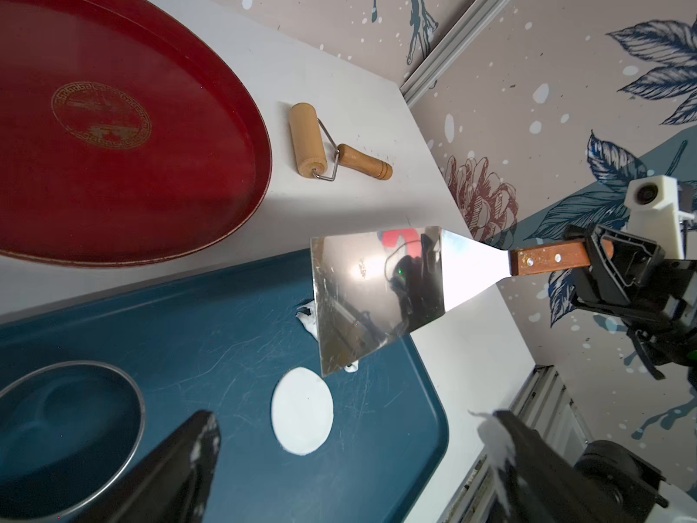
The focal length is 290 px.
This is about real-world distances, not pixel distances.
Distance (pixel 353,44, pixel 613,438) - 0.949 metres
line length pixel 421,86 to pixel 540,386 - 0.725 metres
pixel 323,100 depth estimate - 0.511 metres
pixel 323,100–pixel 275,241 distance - 0.302 metres
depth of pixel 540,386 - 0.598 metres
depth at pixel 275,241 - 0.337 metres
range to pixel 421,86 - 0.765 metres
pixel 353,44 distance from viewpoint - 0.618 metres
